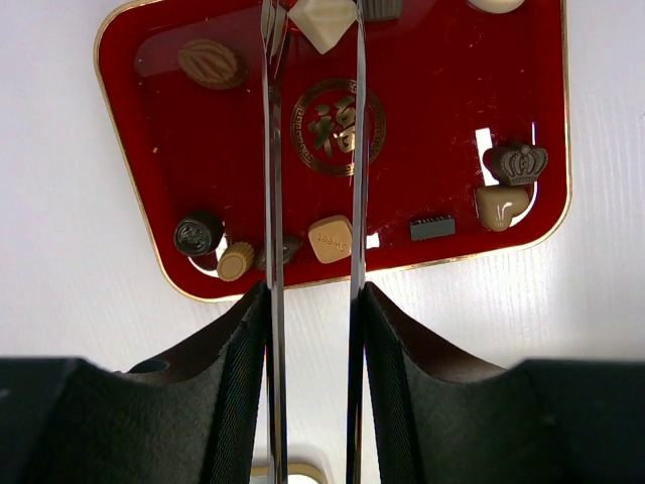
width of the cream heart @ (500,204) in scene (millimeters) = 27
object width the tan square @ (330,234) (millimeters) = 24
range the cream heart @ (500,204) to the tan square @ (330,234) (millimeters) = 98
